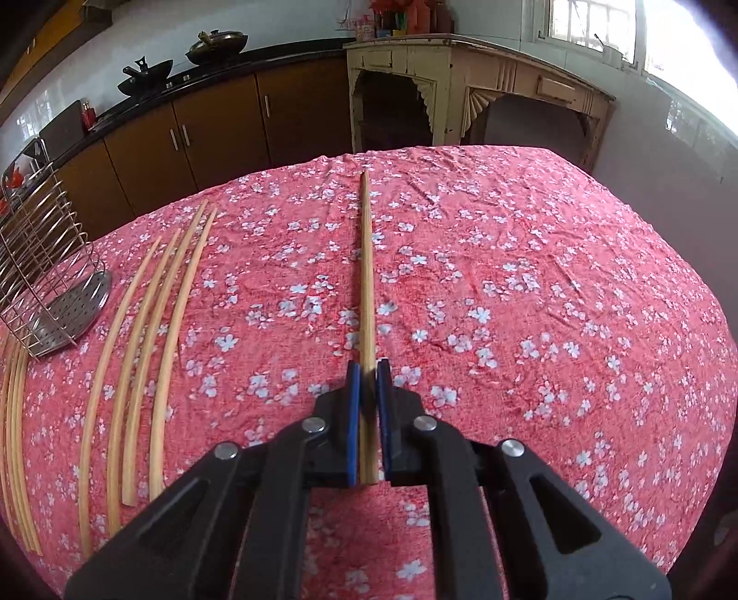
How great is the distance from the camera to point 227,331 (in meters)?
0.141

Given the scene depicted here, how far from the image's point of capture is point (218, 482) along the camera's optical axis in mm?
53

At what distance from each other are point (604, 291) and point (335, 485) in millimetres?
217

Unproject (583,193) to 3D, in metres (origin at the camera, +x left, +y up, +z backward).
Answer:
(-0.283, 0.142, -0.272)

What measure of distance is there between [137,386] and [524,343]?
21.1 centimetres

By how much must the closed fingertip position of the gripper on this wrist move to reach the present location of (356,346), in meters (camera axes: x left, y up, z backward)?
(0.007, 0.015, -0.007)

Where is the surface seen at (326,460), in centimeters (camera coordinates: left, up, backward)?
(1.1, -4.4, -6.8)

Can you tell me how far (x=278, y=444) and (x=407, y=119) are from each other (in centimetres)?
116.9

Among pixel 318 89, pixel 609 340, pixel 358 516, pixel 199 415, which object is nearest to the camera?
pixel 358 516

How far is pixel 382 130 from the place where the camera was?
33.29 inches

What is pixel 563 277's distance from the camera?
16.7cm

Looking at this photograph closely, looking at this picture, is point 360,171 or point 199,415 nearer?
point 199,415

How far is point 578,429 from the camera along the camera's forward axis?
0.327 ft

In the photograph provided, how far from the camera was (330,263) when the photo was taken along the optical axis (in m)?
0.174

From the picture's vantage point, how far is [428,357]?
5.16 inches

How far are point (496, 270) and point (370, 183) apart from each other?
0.141 metres

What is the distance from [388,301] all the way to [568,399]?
11.1 centimetres

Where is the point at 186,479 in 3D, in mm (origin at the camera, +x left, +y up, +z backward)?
(47, -46, -51)

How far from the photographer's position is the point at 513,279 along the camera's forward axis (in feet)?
0.540

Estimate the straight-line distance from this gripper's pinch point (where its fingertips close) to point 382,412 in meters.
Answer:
0.043

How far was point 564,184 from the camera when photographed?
11.00 inches

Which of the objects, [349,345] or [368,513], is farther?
[349,345]

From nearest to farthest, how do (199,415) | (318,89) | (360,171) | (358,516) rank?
1. (358,516)
2. (199,415)
3. (360,171)
4. (318,89)

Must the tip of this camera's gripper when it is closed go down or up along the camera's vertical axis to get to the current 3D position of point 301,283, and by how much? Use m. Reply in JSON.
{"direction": "up", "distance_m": 0.047}

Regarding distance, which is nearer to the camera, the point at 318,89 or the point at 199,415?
the point at 199,415

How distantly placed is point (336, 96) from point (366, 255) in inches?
47.40

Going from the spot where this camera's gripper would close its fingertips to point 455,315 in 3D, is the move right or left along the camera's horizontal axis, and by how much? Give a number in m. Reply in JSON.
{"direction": "right", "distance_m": 0.045}
